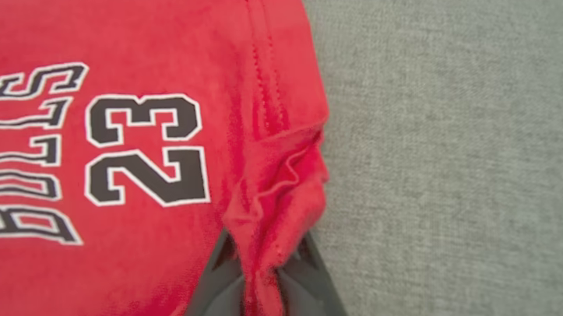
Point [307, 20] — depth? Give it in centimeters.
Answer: 13.4 centimeters
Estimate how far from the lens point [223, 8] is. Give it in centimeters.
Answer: 13.5 centimeters
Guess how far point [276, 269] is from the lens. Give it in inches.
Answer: 3.2 inches
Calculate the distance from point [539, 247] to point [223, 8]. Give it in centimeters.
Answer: 11.9 centimeters
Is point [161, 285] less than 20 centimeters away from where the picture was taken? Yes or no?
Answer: yes
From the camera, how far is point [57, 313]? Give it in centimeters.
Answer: 7.9 centimeters
